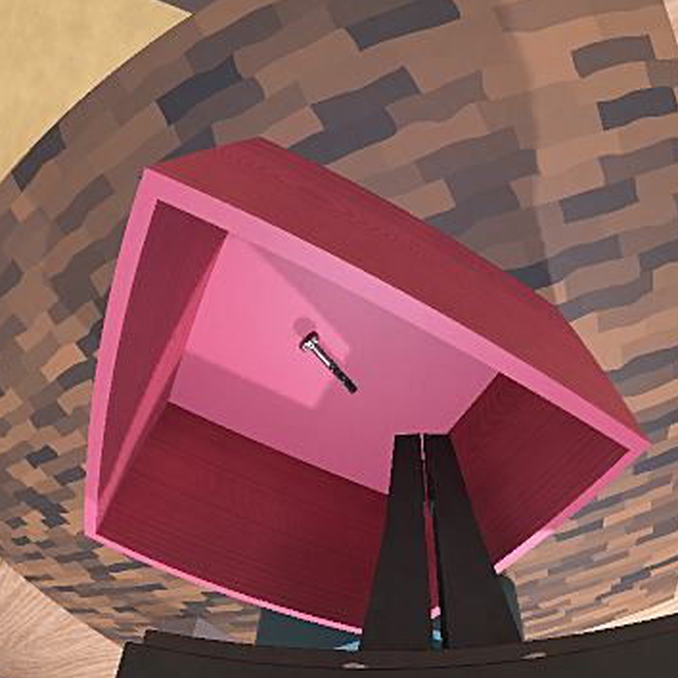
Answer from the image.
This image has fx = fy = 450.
**Question:** How far forward must the end effector still travel before its fingertips come level with the bin at (282, 428)? No need to be exact. Don't use digits.
**Answer:** Two centimetres

**Question:** Tell me how far into the scene the bolt sits, measured from the camera. No need to be exact. Don't use digits.
**Answer:** Fourteen centimetres

**Question:** fingertips—pixel (677, 110) distance? No need to be exact. Don't use digits.
**Answer:** Fourteen centimetres

**Question:** Which way must you shift to be aligned with the bin at (282, 428): left or right?
**Answer:** Left

**Question:** Lateral offset direction of the bolt relative to the TCP: left or right?
**Answer:** Left

